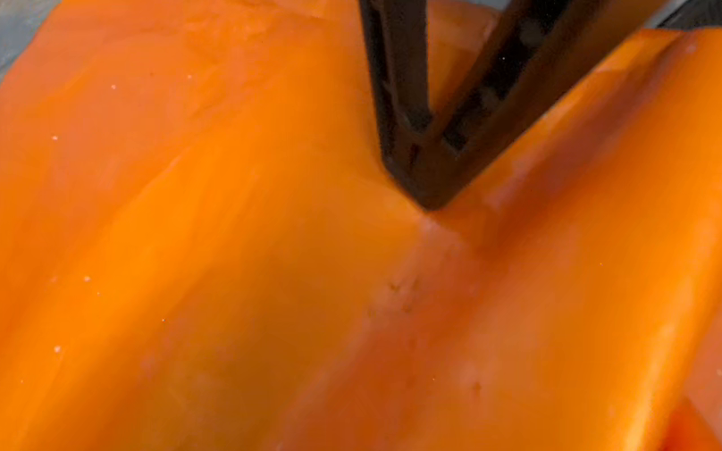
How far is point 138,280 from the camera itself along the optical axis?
0.167 meters

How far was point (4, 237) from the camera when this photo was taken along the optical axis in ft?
0.686

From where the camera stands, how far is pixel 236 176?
0.526ft

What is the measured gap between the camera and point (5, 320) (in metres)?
0.190

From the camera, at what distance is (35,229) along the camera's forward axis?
201 mm

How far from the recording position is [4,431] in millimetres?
176

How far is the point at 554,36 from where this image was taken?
0.078 metres

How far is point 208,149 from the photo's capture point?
0.554ft
